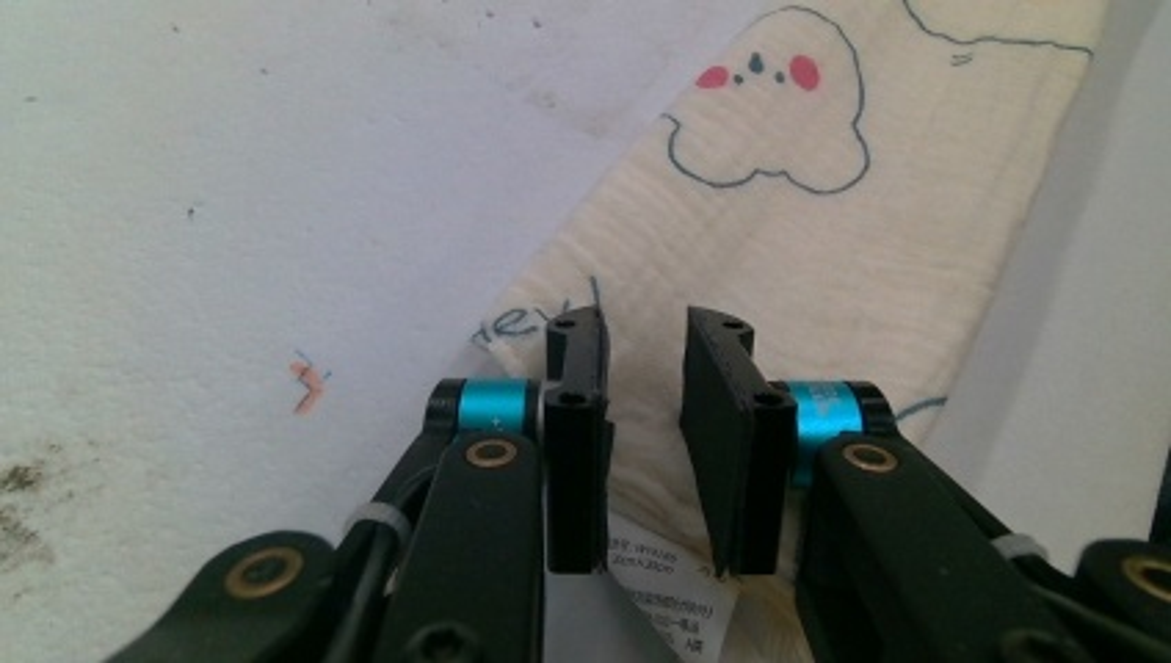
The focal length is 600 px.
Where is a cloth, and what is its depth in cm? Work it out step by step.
Location: (810, 205)
Endpoints: (680, 98), (965, 347)
Size in the image = √((965 - 680)² + (347 - 98)²) = 378 px
True size ≈ 8.8 cm
Distance from the camera = focal length · true size / size in the image = 600 · 8.8 / 378 = 14.0 cm
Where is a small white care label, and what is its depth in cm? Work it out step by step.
Location: (669, 581)
Endpoints: (646, 613), (687, 551)
Size in the image = √((687 - 646)² + (613 - 551)²) = 74 px
True size ≈ 1.1 cm
Distance from the camera = focal length · true size / size in the image = 600 · 1.1 / 74 = 8.9 cm
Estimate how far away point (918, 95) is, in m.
0.170
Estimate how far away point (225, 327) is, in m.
0.123
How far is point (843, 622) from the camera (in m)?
0.066
